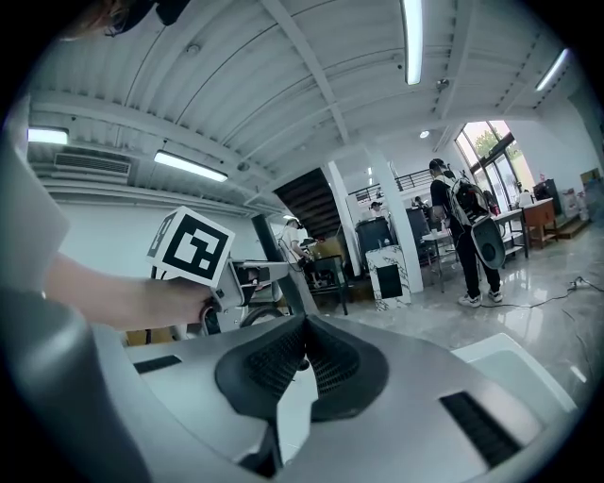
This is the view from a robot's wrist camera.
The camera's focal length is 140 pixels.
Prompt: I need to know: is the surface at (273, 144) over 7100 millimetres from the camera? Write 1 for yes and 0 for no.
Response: 0

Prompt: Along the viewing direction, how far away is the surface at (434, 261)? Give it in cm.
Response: It's about 284.3 centimetres away.

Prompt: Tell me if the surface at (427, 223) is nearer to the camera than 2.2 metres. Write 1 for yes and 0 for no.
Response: 0

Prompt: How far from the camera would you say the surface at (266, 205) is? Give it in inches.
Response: The depth is 231.9 inches.

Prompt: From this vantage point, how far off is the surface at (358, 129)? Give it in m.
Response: 3.320 metres or so.

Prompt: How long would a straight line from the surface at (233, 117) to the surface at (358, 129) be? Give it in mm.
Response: 3239 millimetres

